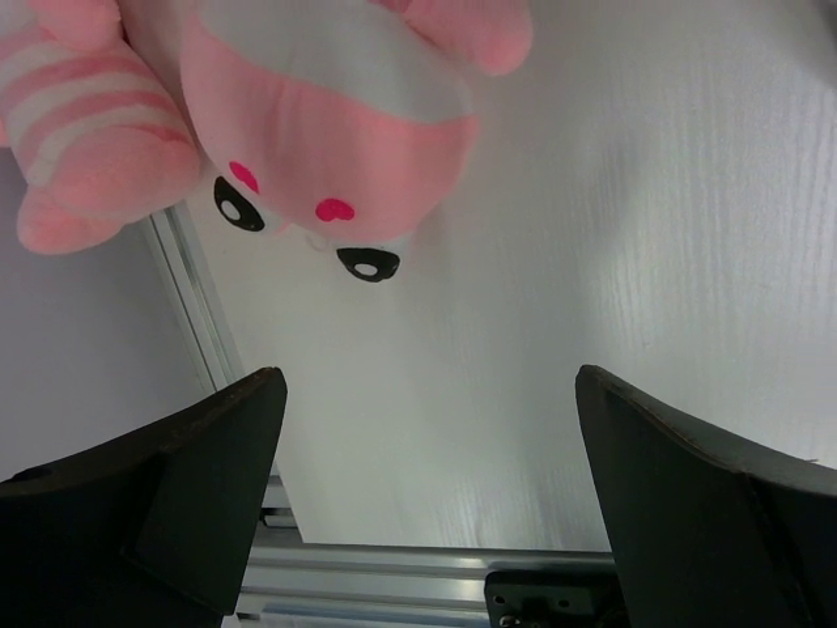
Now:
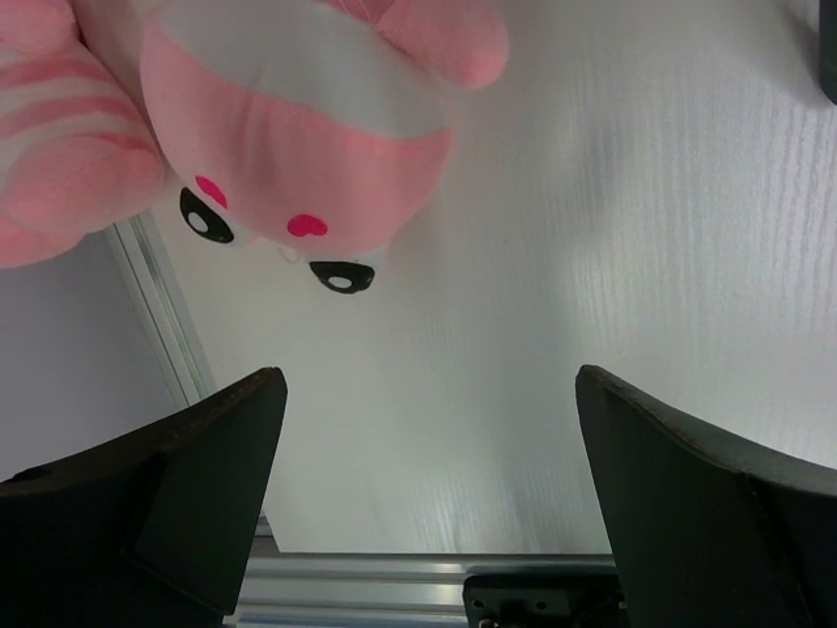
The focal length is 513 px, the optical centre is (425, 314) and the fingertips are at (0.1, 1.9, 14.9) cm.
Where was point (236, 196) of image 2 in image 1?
[267, 182]
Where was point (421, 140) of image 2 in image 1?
[447, 126]
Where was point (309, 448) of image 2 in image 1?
[334, 440]
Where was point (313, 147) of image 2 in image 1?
[341, 130]
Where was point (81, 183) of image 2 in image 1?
[122, 172]
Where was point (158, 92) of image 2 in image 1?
[197, 83]
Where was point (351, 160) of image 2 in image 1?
[377, 143]
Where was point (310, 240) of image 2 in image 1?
[337, 225]
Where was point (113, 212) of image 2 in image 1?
[150, 201]
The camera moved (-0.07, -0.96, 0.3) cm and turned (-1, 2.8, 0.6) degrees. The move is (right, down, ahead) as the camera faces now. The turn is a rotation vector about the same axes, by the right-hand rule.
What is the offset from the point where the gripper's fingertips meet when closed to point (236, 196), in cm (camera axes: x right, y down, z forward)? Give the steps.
In image 1: (267, 182)
Lens distortion: small
With the camera's turn undone = (267, 182) rotated by (1, -2.8, -0.6) degrees = (237, 172)
Disparity in y = 172 − 196 = -24 px
Pixels from centre = 172 − 314 = -142 px
Depth = (focal length × move down − pixels from centre × move ahead) ÷ disparity = (513 × (-0.96) − (-142) × 0.3) ÷ (-24) = (-492.48 − (-42.6)) ÷ (-24) = -449.88 ÷ (-24) = 18.7 cm
Right of the camera = (x − centre x) × depth ÷ focal length = (236 − 425) × 18.7 ÷ 513 = -6.9 cm
Down from the camera = (y − centre y) × depth ÷ focal length = (196 − 314) × 18.7 ÷ 513 = -4.3 cm
Offset = (right, down, depth) − fingertips = (-6.9, -4.3, 18.7) − (0.1, 1.9, 14.9) = (-7.0, -6.2, 3.8) cm
Between the fingers? no
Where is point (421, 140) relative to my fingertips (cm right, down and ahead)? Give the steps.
In image 1: (447, 126)
Lens distortion: small
With the camera's turn undone = (447, 126) rotated by (1, -2.8, -0.6) degrees = (420, 116)
Disparity in y = 116 − 140 = -24 px
Pixels from centre = 116 − 314 = -198 px
Depth = (focal length × move down − pixels from centre × move ahead) ÷ disparity = (513 × (-0.96) − (-198) × 0.3) ÷ (-24) = (-492.48 − (-59.4)) ÷ (-24) = -433.08 ÷ (-24) = 18.0 cm
Right of the camera = (x − centre x) × depth ÷ focal length = (421 − 425) × 18.0 ÷ 513 = -0.1 cm
Down from the camera = (y − centre y) × depth ÷ focal length = (140 − 314) × 18.0 ÷ 513 = -6.1 cm
Offset = (right, down, depth) − fingertips = (-0.1, -6.1, 18.0) − (0.1, 1.9, 14.9) = (-0.2, -8.0, 3.1) cm
Between the fingers? no
